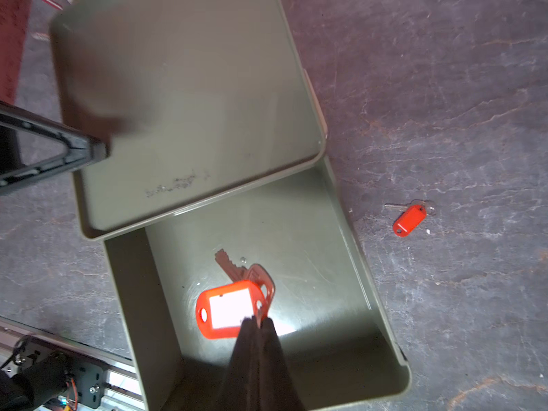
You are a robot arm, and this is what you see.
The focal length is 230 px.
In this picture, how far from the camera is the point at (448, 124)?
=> approximately 13.4 inches
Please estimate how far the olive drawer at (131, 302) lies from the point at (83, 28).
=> approximately 9.3 inches
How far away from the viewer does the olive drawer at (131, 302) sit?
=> approximately 7.5 inches
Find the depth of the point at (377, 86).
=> approximately 14.0 inches
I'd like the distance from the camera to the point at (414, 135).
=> approximately 13.6 inches
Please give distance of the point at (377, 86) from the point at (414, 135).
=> approximately 3.4 inches
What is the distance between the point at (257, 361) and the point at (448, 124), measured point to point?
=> approximately 15.5 inches
